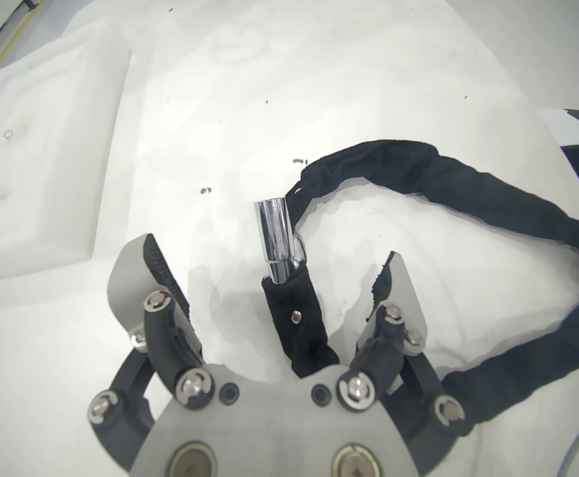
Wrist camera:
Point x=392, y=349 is 6.0 cm above the table.
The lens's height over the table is 14.4 cm.
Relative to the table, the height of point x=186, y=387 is 8.1 cm.
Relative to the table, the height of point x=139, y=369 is 6.8 cm.
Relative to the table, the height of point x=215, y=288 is 0.0 cm.
